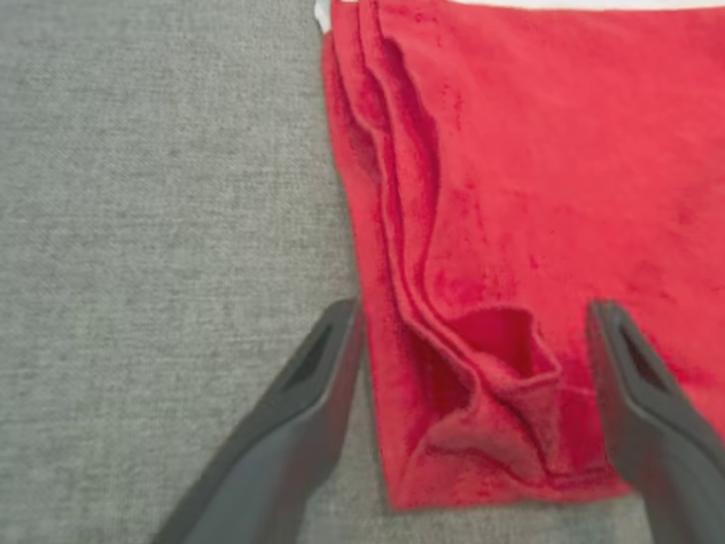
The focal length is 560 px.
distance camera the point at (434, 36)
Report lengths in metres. Roughly 0.149 metres.
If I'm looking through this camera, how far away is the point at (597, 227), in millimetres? Roughly 122 millimetres from the viewpoint.
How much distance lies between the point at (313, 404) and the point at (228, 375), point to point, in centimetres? Around 3.4 centimetres, point to point.
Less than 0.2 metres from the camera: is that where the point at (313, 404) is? Yep
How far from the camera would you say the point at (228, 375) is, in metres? Roughly 0.110 metres from the viewpoint.
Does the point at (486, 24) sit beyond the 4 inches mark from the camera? Yep
